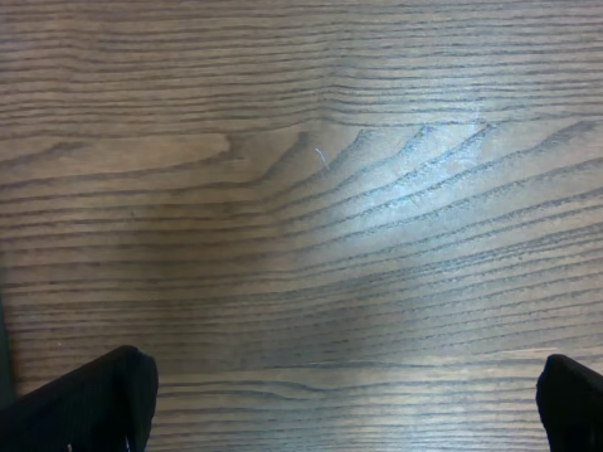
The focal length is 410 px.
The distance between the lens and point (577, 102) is 19.3 centimeters.
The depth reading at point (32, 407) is 6.9 centimeters.
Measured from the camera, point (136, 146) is 21.3 centimeters away.
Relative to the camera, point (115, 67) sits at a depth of 21.1 centimeters.
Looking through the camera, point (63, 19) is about 21.2 centimeters away.
